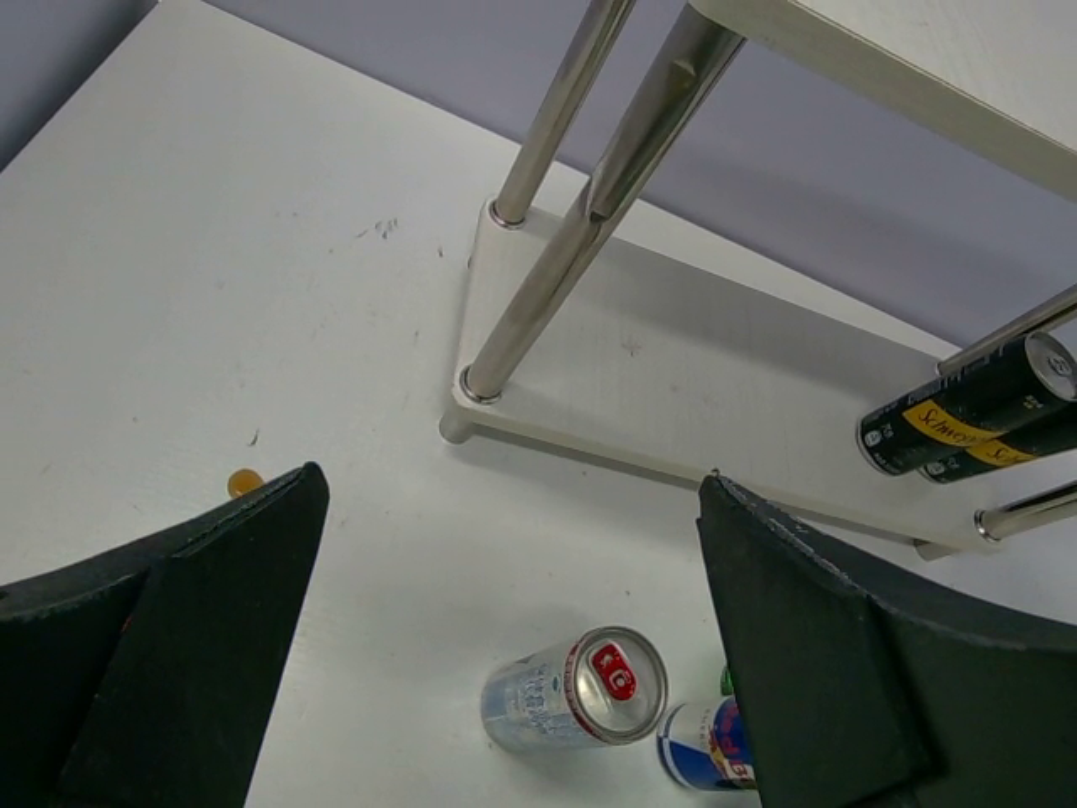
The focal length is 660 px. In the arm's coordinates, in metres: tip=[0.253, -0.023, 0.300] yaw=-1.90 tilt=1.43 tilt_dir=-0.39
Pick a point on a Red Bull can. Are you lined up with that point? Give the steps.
Red Bull can: at (704, 753)
Spot straight below the gripper: (332, 675)
Error right in the image ≈ 0.217 m
Error up in the image ≈ -0.037 m
Image right, in the arm's axes = (cos(yaw), sin(yaw)) = (cos(-1.90), sin(-1.90)) = (-0.323, -0.946)
Image up, in the arm's axes = (-sin(yaw), cos(yaw)) = (0.946, -0.323)
Move = error right * image right + error up * image up = 0.217 * (-0.323, -0.946) + (-0.037) * (0.946, -0.323) = (-0.105, -0.193) m
New position = tip + move = (0.253, -0.023) + (-0.105, -0.193) = (0.148, -0.216) m
Distance to move = sqrt((-0.105)^2 + (-0.193)^2) = 0.220 m
Lined up (within 0.02 m)? 0.220 >= 0.02, so no
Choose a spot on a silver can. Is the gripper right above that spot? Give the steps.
Silver can: at (589, 691)
Spot straight below the gripper: (332, 675)
Error right in the image ≈ 0.100 m
Error up in the image ≈ -0.019 m
Image right, in the arm's axes = (cos(yaw), sin(yaw)) = (cos(-1.90), sin(-1.90)) = (-0.323, -0.946)
Image up, in the arm's axes = (-sin(yaw), cos(yaw)) = (0.946, -0.323)
Move = error right * image right + error up * image up = 0.100 * (-0.323, -0.946) + (-0.019) * (0.946, -0.323) = (-0.050, -0.088) m
New position = tip + move = (0.253, -0.023) + (-0.050, -0.088) = (0.203, -0.111) m
Distance to move = sqrt((-0.050)^2 + (-0.088)^2) = 0.101 m
Lined up (within 0.02 m)? 0.101 >= 0.02, so no
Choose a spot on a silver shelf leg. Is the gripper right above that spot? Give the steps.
Silver shelf leg: at (697, 51)
Spot straight below the gripper: (332, 675)
Error right in the image ≈ 0.052 m
Error up in the image ≈ 0.158 m
Image right, in the arm's axes = (cos(yaw), sin(yaw)) = (cos(-1.90), sin(-1.90)) = (-0.323, -0.946)
Image up, in the arm's axes = (-sin(yaw), cos(yaw)) = (0.946, -0.323)
Move = error right * image right + error up * image up = 0.052 * (-0.323, -0.946) + 0.158 * (0.946, -0.323) = (0.133, -0.100) m
New position = tip + move = (0.253, -0.023) + (0.133, -0.100) = (0.386, -0.123) m
Distance to move = sqrt(0.133^2 + (-0.100)^2) = 0.166 m
Lined up (within 0.02 m)? 0.166 >= 0.02, so no
